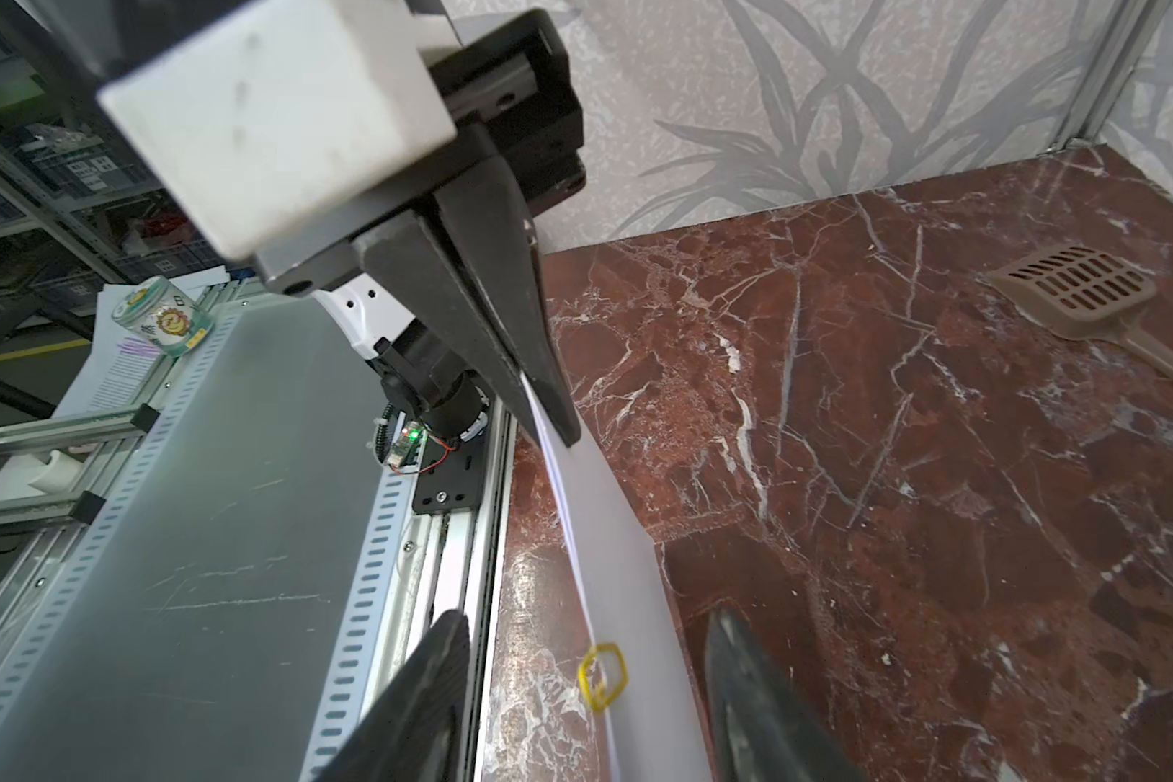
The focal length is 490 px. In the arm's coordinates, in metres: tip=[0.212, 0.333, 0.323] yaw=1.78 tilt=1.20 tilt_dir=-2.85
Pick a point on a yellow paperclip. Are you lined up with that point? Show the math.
Yellow paperclip: pixel (598, 699)
Spot straight below the gripper: (614, 666)
Gap right in the image ≈ -0.004 m
Gap up in the image ≈ -0.005 m
Image right, in the arm's axes = (cos(yaw), sin(yaw)) = (cos(1.78), sin(1.78)) = (-0.208, 0.978)
Image up, in the arm's axes = (-sin(yaw), cos(yaw)) = (-0.978, -0.208)
Move = gap right × image right + gap up × image up = -0.004 × (-0.208, 0.978) + (-0.005) × (-0.978, -0.208) = (0.006, -0.003) m
Target = tip + move = (0.212, 0.333) + (0.006, -0.003) = (0.218, 0.330) m
Distance to move = √(0.006² + (-0.003)²) = 0.007 m
Lined up (within 0.02 m)? 0.007 < 0.02, so yes
